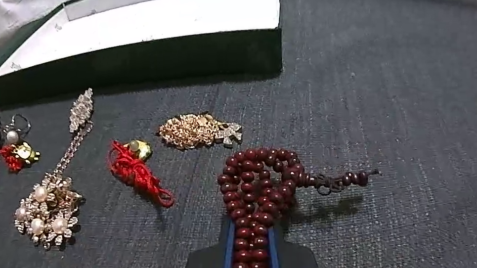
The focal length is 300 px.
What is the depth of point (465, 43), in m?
0.23
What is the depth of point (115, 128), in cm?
19.4
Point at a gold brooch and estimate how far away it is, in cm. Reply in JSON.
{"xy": [188, 130], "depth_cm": 17.8}
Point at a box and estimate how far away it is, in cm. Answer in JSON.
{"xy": [210, 21], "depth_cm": 28.8}
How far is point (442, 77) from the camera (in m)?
0.20
